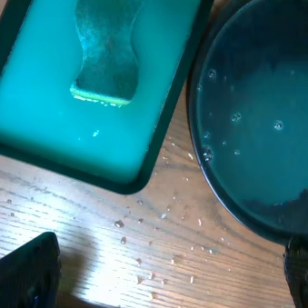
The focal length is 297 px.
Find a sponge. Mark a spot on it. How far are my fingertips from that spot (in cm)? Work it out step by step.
Where the fingertips would meet: pixel (169, 249), depth ~ 9.5 cm
Sponge: pixel (105, 54), depth ~ 31.1 cm
Ahead = object depth - fingertip depth = 31.1 - 9.5 = 21.6 cm
Right of the fingertips ~ -7.0 cm
Down from the fingertips ~ -12.9 cm
Distance = sqrt(ahead**2 + right**2 + down**2) = sqrt(21.6**2 + (-7.0)**2 + (-12.9)**2) = 26.1 cm
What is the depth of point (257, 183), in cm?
38.0
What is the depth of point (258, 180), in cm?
38.1
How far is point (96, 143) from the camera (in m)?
0.33
